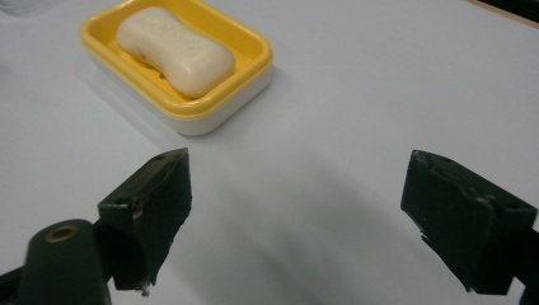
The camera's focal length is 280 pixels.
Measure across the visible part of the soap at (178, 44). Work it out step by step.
Real span ≈ 3.7 cm
Opposite edges: (159, 70), (190, 30)
Span in the image = sqrt((190 - 159)^2 + (70 - 30)^2) = 51 px
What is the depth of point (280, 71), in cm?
24.2
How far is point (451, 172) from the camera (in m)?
0.076
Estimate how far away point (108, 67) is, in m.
0.195
